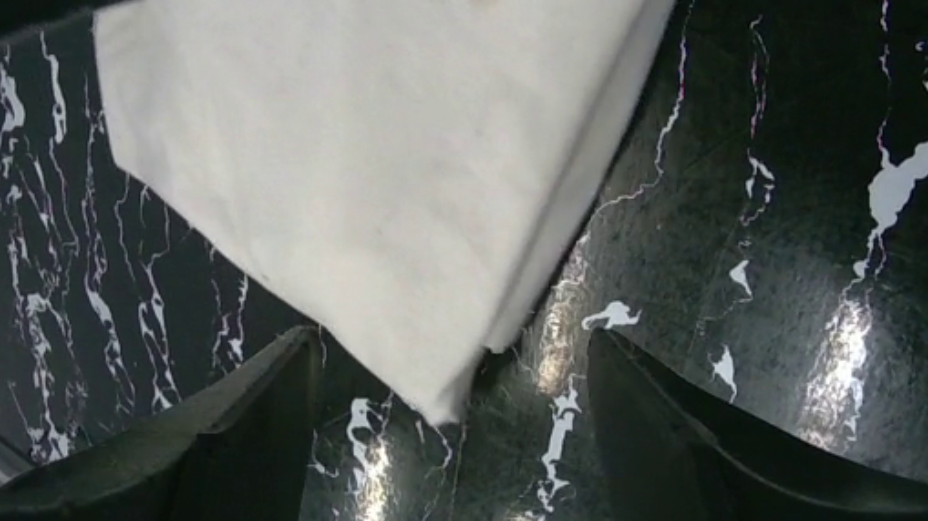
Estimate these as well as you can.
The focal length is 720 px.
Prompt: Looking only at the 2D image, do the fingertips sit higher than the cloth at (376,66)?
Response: No.

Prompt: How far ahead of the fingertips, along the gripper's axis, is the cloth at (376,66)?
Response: Around 13.1 cm forward.

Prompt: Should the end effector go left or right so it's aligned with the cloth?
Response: It's left for the cloth.

